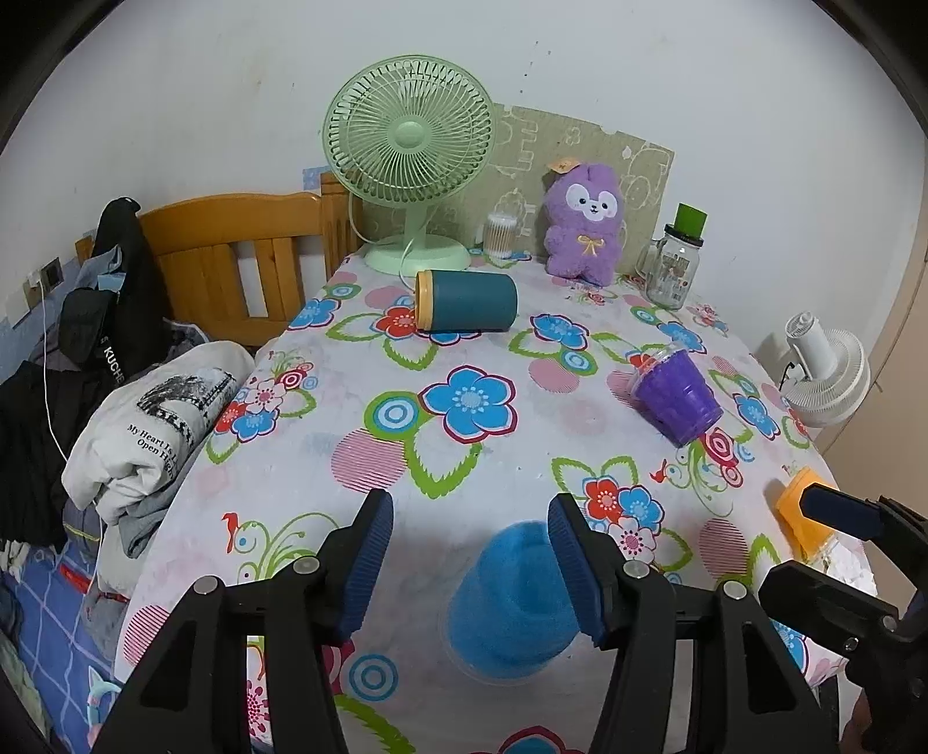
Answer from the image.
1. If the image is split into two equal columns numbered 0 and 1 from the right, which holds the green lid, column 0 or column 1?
column 0
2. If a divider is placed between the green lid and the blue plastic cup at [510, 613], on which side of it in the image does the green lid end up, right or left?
right
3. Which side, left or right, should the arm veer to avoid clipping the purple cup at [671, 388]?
left
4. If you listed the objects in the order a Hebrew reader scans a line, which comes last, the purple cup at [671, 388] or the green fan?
the green fan
